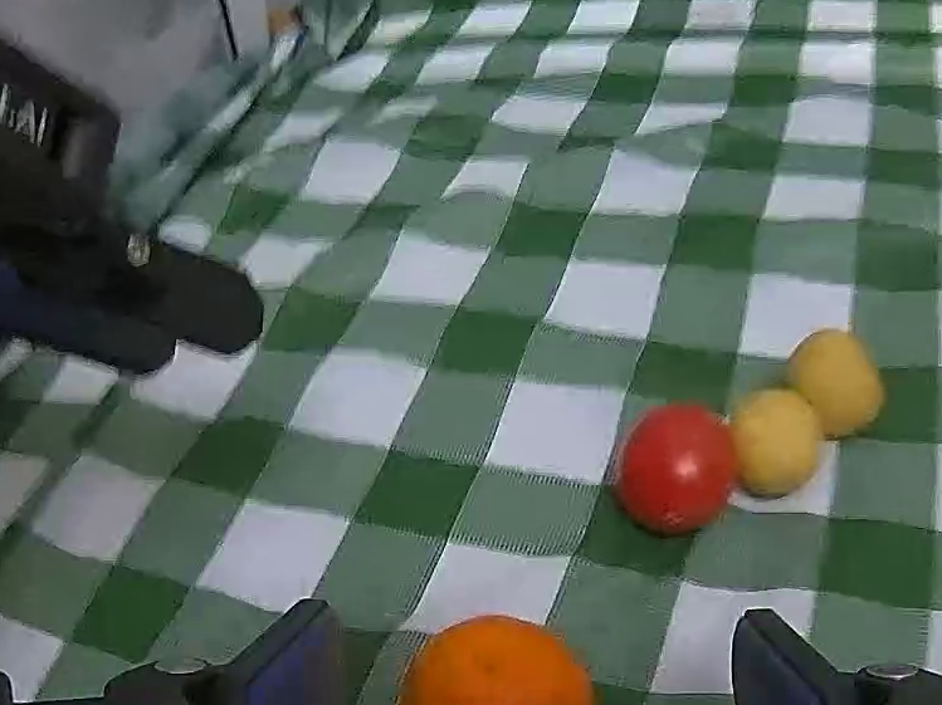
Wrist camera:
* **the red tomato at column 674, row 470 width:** 2.8 cm.
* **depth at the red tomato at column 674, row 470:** 22.2 cm.
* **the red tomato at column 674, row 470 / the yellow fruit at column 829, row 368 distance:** 5.6 cm.
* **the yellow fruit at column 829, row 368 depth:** 24.3 cm.
